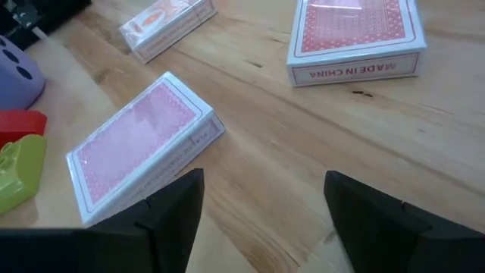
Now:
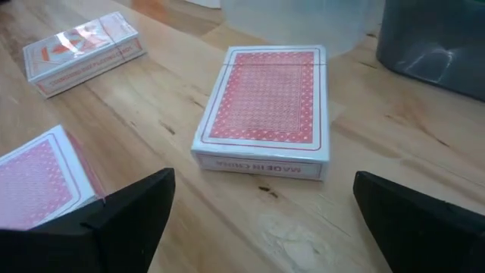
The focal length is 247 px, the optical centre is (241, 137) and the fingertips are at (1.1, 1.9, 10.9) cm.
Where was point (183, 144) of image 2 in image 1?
[272, 73]
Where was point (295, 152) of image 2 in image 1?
[389, 47]
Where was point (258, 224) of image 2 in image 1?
[357, 118]
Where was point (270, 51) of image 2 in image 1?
out of view
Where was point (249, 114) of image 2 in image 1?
[335, 26]
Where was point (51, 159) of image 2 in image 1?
[170, 94]
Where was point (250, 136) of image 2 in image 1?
[340, 44]
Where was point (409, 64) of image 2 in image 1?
out of view
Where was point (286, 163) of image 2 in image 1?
[380, 60]
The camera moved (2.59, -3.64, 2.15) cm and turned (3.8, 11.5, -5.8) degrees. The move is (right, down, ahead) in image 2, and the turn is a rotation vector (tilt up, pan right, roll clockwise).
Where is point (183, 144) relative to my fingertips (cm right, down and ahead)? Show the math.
Same point in image 1: (272, 73)
Lens distortion: small
With the camera's turn undone = (272, 73) rotated by (-3.8, -11.5, 5.8) degrees = (228, 92)
Shift in y = 92 − 144 = -52 px
Pixels from centre = 92 − 137 = -45 px
Depth = (focal length × move down − pixels from centre × move ahead) / shift = (247 × (-3.64) − (-45) × 2.15) / (-52) = (-899.08 − (-96.75)) / (-52) = -802.33 / (-52) = 15.4 cm
Right of the camera = (x − centre x) × depth / focal length = (183 − 241) × 15.4 / 247 = -3.6 cm
Down from the camera = (y − centre y) × depth / focal length = (144 − 137) × 15.4 / 247 = 0.4 cm
Offset = (right, down, depth) − fingertips = (-3.6, 0.4, 15.4) − (1.1, 1.9, 10.9) = (-4.7, -1.5, 4.5) cm
Between the fingers? no
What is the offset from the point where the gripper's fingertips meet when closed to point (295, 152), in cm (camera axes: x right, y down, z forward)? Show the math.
Same point in image 1: (389, 47)
Lens distortion: small
With the camera's turn undone = (389, 47) rotated by (-3.8, -11.5, 5.8) degrees = (333, 84)
Shift in y = 84 − 152 = -68 px
Pixels from centre = 84 − 137 = -53 px
Depth = (focal length × move down − pixels from centre × move ahead) / shift = (247 × (-3.64) − (-53) × 2.15) / (-68) = (-899.08 − (-113.95)) / (-68) = -785.13 / (-68) = 11.5 cm
Right of the camera = (x − centre x) × depth / focal length = (295 − 241) × 11.5 / 247 = 2.5 cm
Down from the camera = (y − centre y) × depth / focal length = (152 − 137) × 11.5 / 247 = 0.7 cm
Offset = (right, down, depth) − fingertips = (2.5, 0.7, 11.5) − (1.1, 1.9, 10.9) = (1.4, -1.2, 0.6) cm
Between the fingers? maybe
